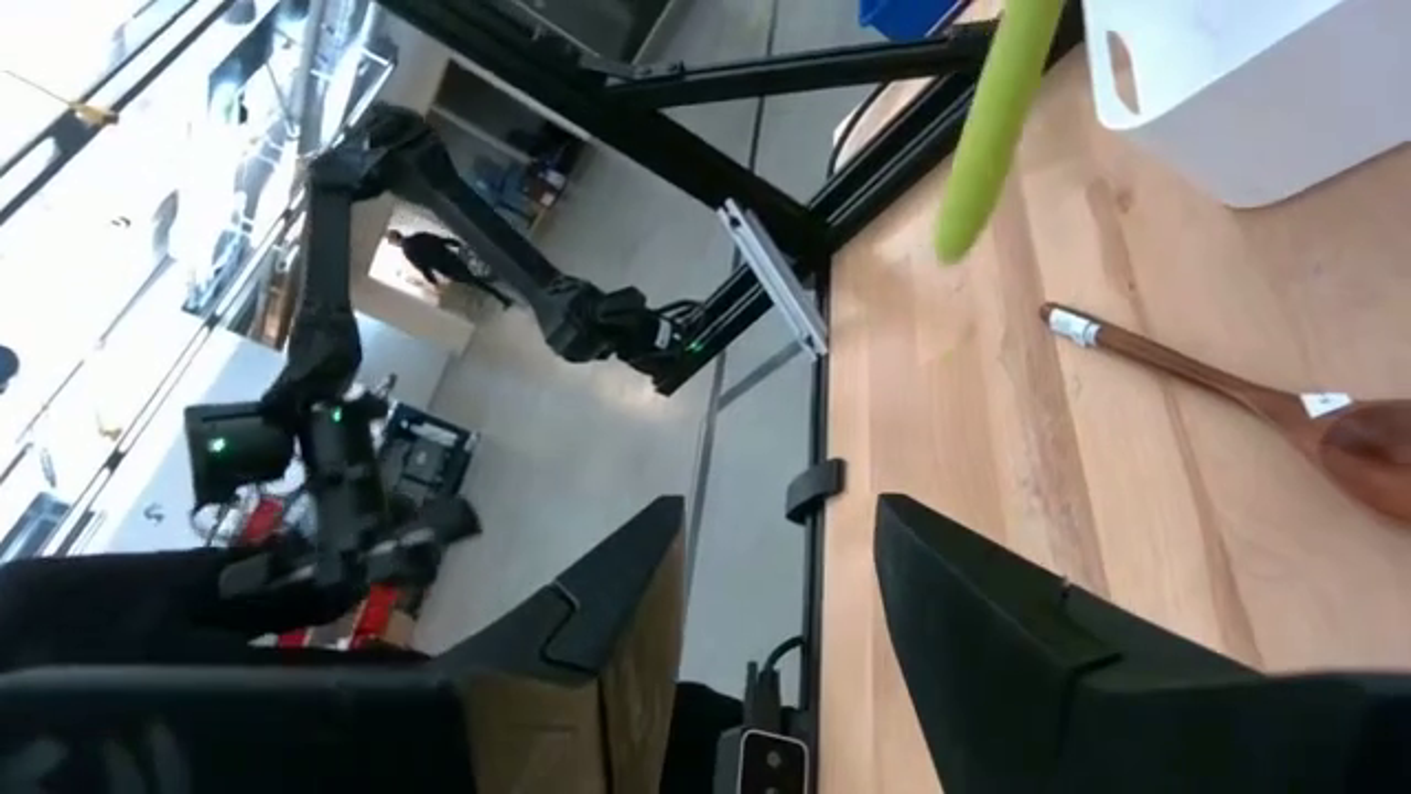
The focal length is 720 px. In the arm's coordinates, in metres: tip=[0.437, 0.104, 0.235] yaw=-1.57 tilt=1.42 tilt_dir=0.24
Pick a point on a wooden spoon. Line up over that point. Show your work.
Wooden spoon: at (1350, 433)
Going straight down, the gripper lands: below the image
Offset right in the image: about 0.053 m
Offset up in the image: about 0.112 m
Image right, in the arm's axes = (cos(yaw), sin(yaw)) = (cos(-1.57), sin(-1.57)) = (0.001, -1.000)
Image up, in the arm's axes = (-sin(yaw), cos(yaw)) = (1.000, 0.001)
Move = offset right * image right + offset up * image up = 0.053 * (0.001, -1.000) + 0.112 * (1.000, 0.001) = (0.112, -0.053) m
Goal = tip + move = (0.437, 0.104) + (0.112, -0.053) = (0.549, 0.051) m
Length of the move = sqrt(0.112^2 + (-0.053)^2) = 0.124 m
Lined up already (within 0.02 m)? 0.124 >= 0.02, so no
